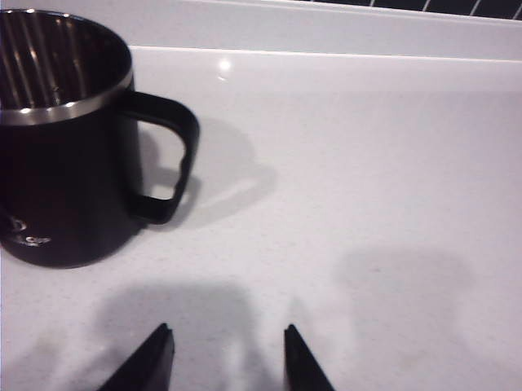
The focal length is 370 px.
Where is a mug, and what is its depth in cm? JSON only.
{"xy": [66, 155], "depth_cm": 15.4}
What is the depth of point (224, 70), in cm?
38.9
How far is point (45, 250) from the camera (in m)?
0.192
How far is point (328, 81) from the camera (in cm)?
41.3
